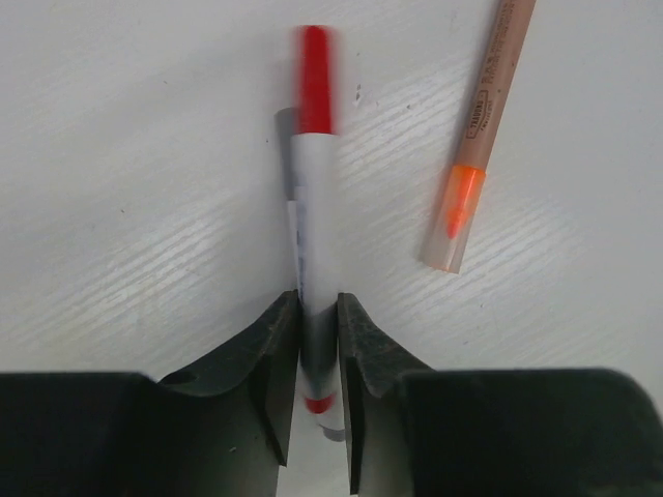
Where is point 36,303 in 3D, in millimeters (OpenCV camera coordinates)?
(-102, 17, 137)

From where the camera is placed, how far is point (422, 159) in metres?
0.149

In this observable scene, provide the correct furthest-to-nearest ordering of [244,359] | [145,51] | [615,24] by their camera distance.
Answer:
1. [615,24]
2. [145,51]
3. [244,359]

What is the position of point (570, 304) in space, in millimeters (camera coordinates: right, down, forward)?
(99, 21, 168)

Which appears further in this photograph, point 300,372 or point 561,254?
point 561,254

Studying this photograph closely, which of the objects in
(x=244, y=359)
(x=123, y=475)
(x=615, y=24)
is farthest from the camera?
(x=615, y=24)

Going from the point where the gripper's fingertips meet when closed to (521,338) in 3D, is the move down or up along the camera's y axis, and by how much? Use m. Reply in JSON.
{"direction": "down", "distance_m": 0.019}

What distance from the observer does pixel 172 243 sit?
14.1 cm

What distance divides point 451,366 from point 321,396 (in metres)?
0.058

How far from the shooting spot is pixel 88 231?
0.136 metres

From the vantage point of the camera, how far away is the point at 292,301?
0.129 m

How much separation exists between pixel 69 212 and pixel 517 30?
16.5 cm

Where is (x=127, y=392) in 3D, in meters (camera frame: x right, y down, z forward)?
(-0.017, 0.011, 0.033)

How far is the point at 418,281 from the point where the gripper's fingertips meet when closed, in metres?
0.039

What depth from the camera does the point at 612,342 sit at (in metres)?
0.174

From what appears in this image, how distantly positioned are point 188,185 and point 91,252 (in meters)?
0.040

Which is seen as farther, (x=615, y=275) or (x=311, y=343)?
(x=615, y=275)

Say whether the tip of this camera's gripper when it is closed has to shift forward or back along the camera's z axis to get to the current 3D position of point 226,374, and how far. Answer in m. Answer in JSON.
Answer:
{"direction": "back", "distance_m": 0.074}

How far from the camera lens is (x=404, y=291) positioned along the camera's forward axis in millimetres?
156

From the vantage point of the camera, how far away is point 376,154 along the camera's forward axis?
0.479ft

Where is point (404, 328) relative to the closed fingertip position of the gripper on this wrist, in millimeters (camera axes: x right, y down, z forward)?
(33, 13, 9)

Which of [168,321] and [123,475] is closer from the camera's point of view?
[123,475]

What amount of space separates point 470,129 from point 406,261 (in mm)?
53

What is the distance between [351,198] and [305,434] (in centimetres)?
9.4

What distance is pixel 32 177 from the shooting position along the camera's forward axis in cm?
13.0

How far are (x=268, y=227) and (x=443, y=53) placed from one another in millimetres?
88

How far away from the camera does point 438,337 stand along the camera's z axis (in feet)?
0.530
